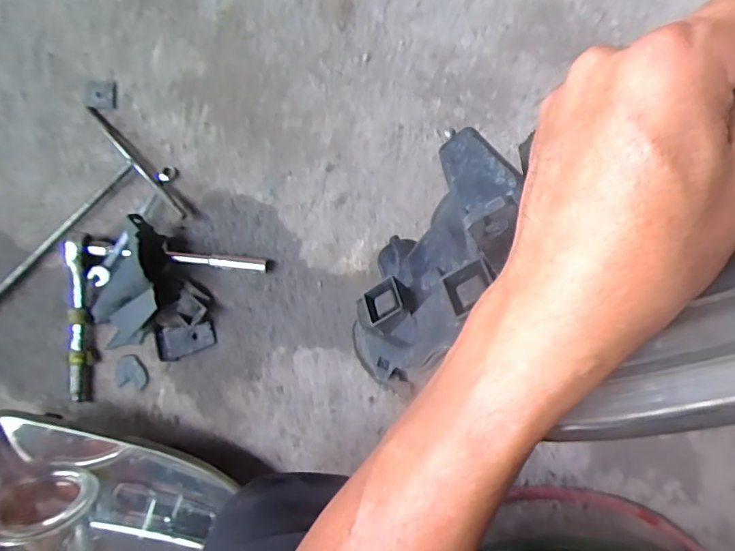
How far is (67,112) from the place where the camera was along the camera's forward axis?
59.9cm

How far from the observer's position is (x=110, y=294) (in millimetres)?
541

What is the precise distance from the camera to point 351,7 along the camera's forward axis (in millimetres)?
580

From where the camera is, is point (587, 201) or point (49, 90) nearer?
point (587, 201)

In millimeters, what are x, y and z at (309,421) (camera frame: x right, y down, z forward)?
(-67, 168, 561)

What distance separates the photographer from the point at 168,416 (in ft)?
1.848

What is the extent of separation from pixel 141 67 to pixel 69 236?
222 millimetres

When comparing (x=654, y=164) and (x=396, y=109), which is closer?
(x=654, y=164)

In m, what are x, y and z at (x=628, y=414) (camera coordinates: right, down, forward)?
(0.109, 0.058, 0.204)

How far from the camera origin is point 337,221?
0.569 meters

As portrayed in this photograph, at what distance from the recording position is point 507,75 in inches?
22.48

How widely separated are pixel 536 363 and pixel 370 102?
476mm

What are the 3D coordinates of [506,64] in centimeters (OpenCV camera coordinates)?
(16.2, -24.7, 57.1)

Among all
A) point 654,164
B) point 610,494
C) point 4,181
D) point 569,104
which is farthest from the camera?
point 4,181

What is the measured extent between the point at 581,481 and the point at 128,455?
507 mm

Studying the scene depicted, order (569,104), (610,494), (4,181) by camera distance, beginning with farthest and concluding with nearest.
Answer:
(4,181) > (610,494) > (569,104)

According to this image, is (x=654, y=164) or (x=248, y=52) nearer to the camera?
(x=654, y=164)

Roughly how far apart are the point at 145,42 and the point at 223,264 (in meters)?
0.289

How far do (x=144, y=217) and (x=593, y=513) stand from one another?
2.012 feet

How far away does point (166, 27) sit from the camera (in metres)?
0.590

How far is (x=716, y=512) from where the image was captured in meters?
0.545

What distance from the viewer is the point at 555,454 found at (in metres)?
0.553
